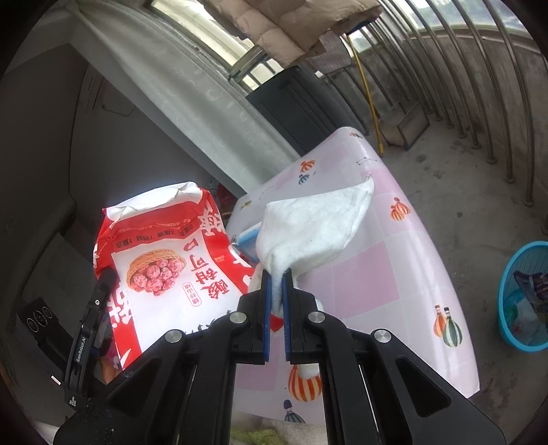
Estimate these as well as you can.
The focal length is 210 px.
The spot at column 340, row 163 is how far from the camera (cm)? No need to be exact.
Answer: Approximately 53 cm.
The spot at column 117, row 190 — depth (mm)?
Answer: 2219 mm or so.
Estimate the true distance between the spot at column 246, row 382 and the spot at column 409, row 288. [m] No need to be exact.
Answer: About 0.29 m apart.
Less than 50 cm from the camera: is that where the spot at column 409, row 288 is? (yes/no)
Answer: Yes
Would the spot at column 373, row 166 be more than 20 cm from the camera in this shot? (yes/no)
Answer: Yes
